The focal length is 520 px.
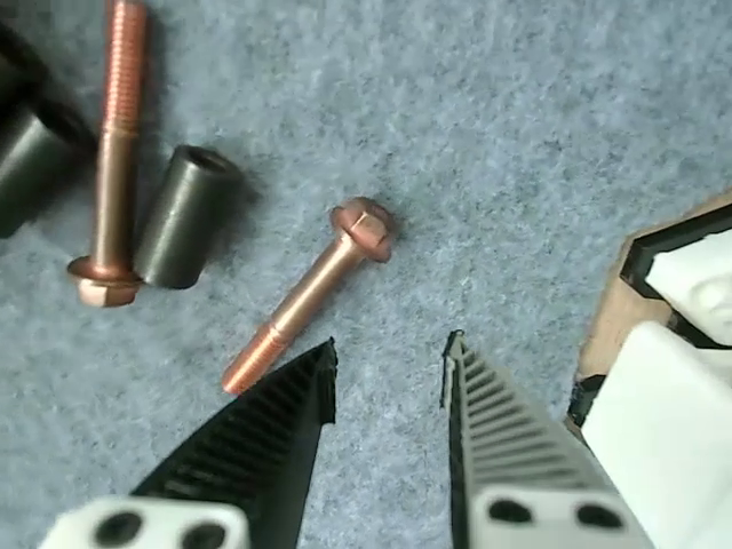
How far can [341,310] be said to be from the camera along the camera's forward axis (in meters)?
0.162

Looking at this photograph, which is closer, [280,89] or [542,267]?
[280,89]

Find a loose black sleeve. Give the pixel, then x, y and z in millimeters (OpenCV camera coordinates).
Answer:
(184,217), at (-46, -14, 131)

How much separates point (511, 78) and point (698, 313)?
0.272 feet

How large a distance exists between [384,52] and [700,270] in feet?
0.344

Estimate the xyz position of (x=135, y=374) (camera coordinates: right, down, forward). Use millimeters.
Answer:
(-74, 32, 166)

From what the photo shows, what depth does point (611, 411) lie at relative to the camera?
13.6 centimetres

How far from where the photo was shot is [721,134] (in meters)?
0.146

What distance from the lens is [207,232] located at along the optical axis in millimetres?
135

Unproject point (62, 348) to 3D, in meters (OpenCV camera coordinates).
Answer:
(-0.094, 0.023, 0.161)

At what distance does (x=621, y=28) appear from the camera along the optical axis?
5.23 inches

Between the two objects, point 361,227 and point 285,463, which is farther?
point 361,227

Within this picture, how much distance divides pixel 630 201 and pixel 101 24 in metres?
0.150

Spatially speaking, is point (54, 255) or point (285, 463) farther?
point (54, 255)

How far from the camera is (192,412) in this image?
0.570 feet

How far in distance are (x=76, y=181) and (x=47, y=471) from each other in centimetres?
10.7

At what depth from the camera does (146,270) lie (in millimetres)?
136

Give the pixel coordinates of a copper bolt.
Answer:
[308, 291]

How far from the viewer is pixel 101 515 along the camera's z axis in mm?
73
